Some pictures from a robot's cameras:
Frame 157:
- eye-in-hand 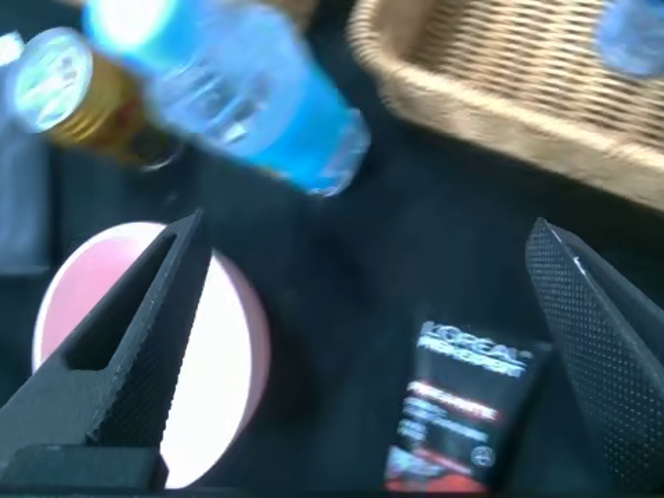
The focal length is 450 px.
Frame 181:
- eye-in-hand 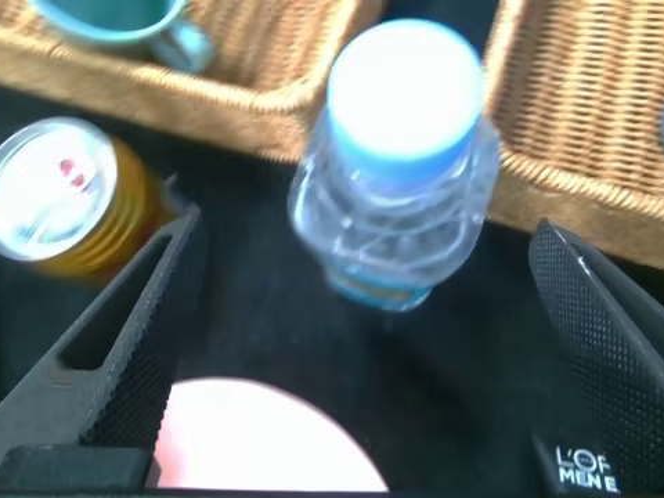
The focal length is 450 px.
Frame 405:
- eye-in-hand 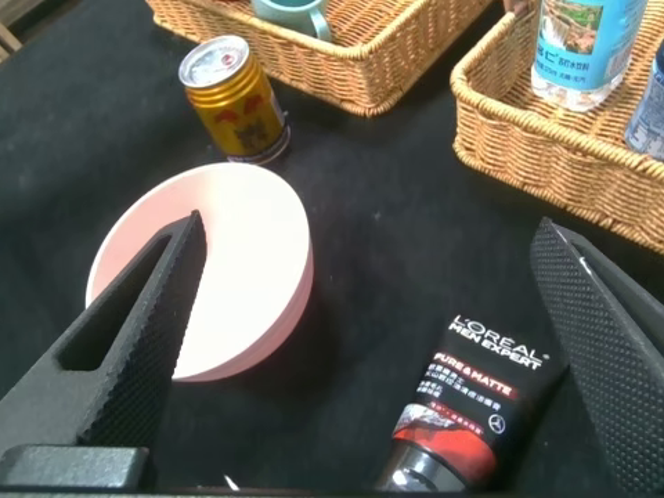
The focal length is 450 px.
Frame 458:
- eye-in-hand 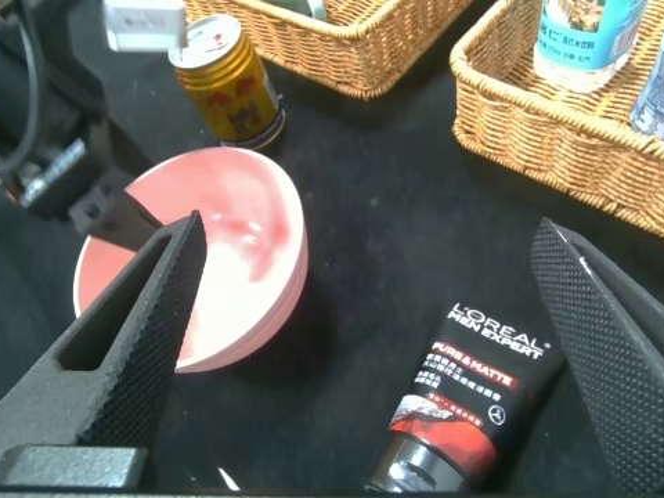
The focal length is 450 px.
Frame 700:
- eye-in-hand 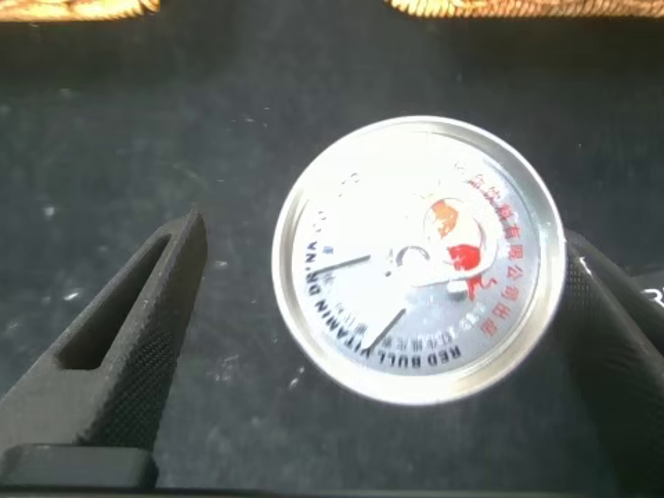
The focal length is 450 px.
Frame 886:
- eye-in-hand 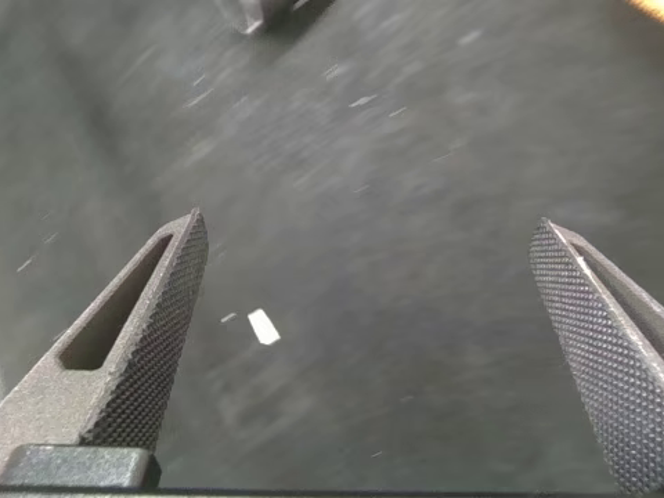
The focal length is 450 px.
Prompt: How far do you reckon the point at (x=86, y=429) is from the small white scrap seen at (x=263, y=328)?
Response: Roughly 19.3 centimeters

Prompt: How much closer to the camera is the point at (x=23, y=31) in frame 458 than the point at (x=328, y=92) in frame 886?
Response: 9.2 centimeters

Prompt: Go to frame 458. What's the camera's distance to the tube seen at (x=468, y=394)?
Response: Roughly 22.8 centimeters

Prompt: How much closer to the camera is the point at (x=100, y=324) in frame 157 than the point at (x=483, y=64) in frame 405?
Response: 23.4 centimeters

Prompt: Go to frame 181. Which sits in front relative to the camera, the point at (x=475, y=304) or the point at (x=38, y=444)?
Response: The point at (x=38, y=444)

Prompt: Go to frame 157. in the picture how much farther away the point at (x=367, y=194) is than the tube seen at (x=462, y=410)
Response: Roughly 5.1 centimeters

